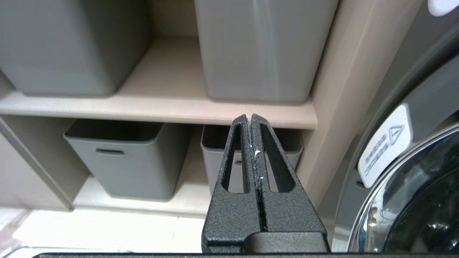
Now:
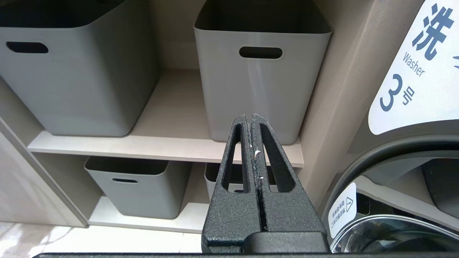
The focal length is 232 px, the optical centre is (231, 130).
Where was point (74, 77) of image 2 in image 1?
[43, 13]
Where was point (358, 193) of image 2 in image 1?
[413, 113]
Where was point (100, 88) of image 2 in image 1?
[77, 29]
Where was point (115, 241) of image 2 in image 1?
[102, 225]
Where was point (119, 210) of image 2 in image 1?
[106, 189]
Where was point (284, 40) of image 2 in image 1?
out of view
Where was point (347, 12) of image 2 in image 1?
out of view
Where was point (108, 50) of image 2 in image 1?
out of view
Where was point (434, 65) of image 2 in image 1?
out of view
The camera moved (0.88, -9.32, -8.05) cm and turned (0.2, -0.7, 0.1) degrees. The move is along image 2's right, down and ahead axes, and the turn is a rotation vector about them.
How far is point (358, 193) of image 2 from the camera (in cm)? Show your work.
In image 1: (413, 113)
Lens distortion: small
Without the rotation = (413, 113) rotated by (-0.2, 0.7, -0.1) degrees = (418, 113)
Disparity in y = 113 - 193 = -80 px
Pixels from centre = 113 - 130 = -17 px
Depth = (focal length × move down - pixels from centre × move ahead) / disparity = (232 × (-9.32) - (-17) × (-8.05)) / (-80) = (-2162.24 - 136.85) / (-80) = -2299.09 / (-80) = 28.7 cm
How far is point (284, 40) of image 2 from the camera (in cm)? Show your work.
In image 1: out of view, so can't triangulate
Depth ≈ 40.9 cm
